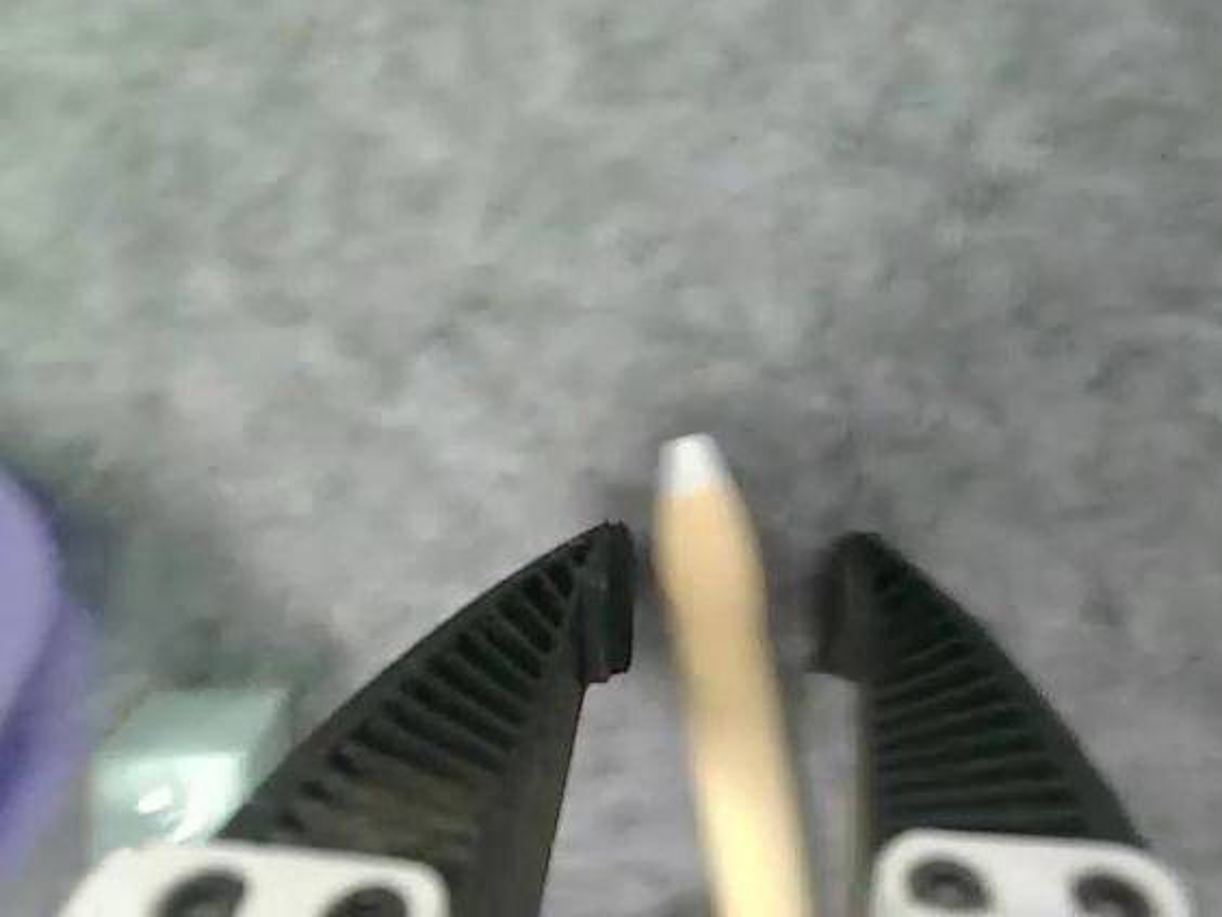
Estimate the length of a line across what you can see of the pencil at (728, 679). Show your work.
True span ≈ 1.2 cm
Opposite edges: (678, 687), (775, 672)
Apparent span = √((775 - 678)² + (687 - 672)²) = 98 px
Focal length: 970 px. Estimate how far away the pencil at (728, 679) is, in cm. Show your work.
Depth = focal length × true span / apparent span = 970 × 1.2 / 98 = 11.9 cm
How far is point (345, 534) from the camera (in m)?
0.120
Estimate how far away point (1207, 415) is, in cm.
12.5
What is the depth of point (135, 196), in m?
0.113
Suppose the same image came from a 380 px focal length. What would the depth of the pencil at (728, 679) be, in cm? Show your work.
Depth = focal length × true span / apparent span = 380 × 1.2 / 98 = 4.7 cm
